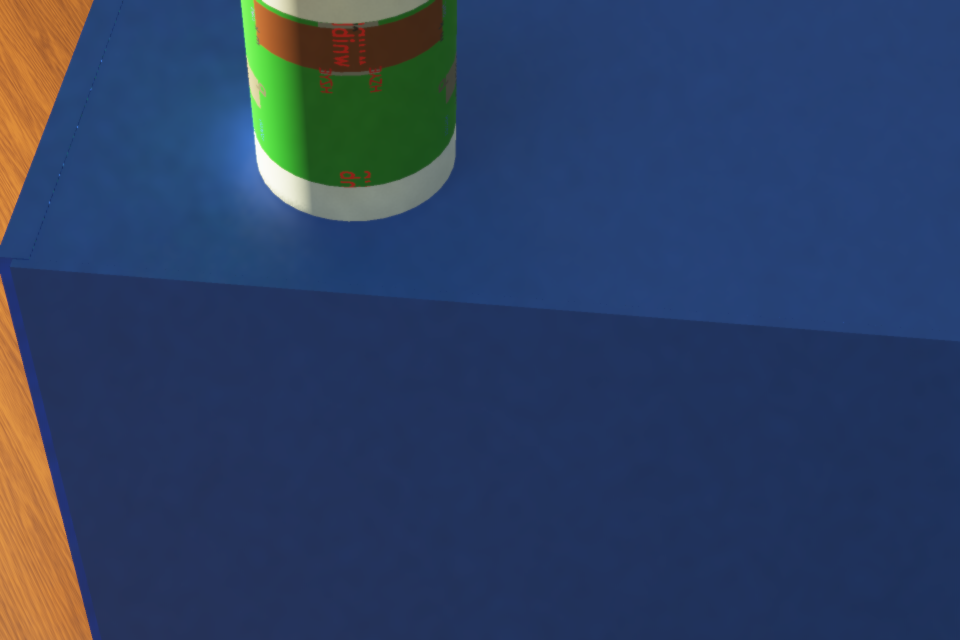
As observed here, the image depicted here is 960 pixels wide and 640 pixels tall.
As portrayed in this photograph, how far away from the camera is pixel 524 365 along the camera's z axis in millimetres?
593

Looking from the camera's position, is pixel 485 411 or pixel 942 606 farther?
pixel 942 606

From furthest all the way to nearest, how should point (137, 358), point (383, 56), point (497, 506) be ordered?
1. point (497, 506)
2. point (137, 358)
3. point (383, 56)

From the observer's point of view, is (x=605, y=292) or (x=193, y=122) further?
(x=193, y=122)

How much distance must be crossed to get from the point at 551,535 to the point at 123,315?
0.17 m

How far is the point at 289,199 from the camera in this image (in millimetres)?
600

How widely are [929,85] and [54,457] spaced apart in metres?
0.34

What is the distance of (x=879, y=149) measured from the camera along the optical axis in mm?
624

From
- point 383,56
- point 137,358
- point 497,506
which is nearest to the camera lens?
point 383,56

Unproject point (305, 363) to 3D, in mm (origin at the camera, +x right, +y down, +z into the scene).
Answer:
(-57, 14, 602)

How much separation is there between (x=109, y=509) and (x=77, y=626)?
0.43 m

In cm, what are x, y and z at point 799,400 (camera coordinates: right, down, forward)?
(10.2, 2.6, 59.3)

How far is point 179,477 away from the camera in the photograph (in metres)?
0.65

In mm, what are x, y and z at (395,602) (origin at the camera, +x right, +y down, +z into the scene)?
(-32, 106, 698)

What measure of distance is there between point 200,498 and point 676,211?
0.656 feet

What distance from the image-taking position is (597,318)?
0.57m

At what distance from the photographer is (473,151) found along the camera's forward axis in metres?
0.62

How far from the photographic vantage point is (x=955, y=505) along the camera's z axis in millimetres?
624

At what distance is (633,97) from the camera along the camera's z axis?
25.22 inches

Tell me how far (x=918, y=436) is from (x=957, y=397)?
0.02 meters

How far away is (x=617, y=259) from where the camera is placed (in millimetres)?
587

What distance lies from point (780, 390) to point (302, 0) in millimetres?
194

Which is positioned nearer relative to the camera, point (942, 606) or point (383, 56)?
point (383, 56)
